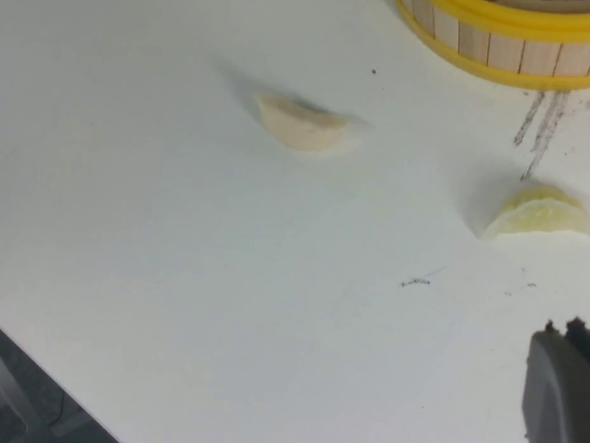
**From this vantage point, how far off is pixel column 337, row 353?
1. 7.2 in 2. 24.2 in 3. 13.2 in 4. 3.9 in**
3

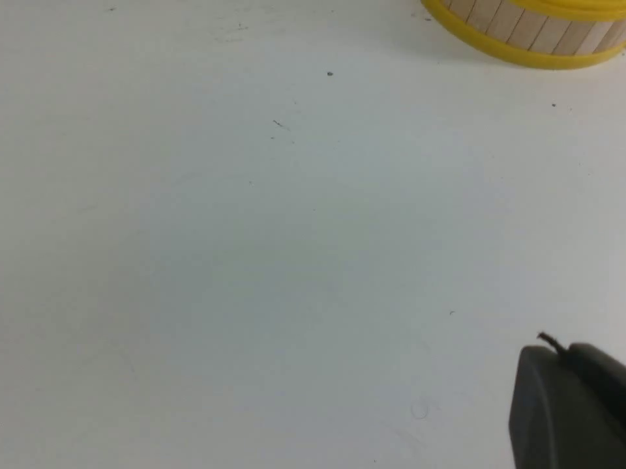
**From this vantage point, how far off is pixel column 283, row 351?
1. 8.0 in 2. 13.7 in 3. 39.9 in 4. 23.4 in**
2

